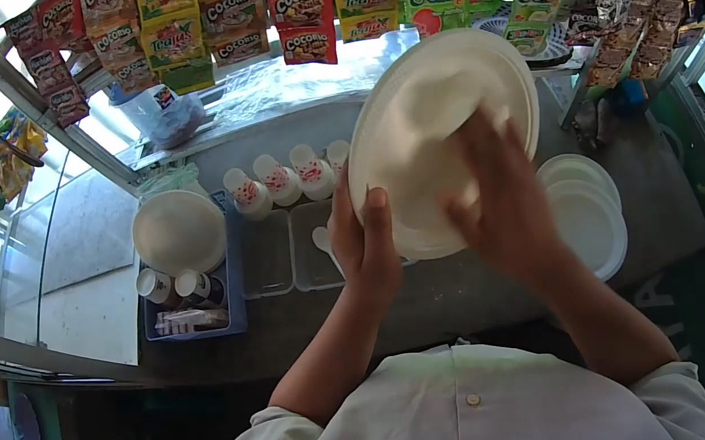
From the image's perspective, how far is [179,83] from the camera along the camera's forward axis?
0.39 m

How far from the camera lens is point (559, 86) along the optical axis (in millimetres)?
686

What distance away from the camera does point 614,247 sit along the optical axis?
1.759ft

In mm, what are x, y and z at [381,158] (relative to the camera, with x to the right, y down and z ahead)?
(23, -50, 276)

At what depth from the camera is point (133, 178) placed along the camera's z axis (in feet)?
2.01

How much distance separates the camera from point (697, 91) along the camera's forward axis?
0.49 metres

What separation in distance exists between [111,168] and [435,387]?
2.162ft

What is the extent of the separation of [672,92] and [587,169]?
0.44 metres

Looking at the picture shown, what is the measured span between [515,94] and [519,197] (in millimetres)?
106

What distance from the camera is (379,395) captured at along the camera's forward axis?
0.28m

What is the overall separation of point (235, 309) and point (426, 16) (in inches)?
21.91

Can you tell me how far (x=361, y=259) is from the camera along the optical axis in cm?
27.1

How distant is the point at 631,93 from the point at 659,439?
0.80 metres

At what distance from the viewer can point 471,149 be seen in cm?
27.1

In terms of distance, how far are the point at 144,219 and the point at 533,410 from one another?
0.75 m

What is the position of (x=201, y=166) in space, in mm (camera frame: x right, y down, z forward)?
(-393, -142, 841)

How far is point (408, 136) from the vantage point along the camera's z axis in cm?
27.6

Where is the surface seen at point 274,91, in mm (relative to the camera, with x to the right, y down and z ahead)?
(-148, -239, 607)
